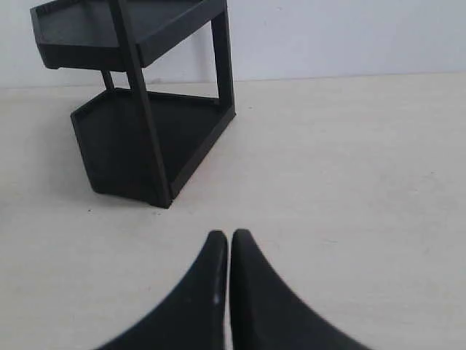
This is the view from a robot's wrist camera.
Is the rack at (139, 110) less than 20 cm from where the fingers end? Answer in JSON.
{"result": false}
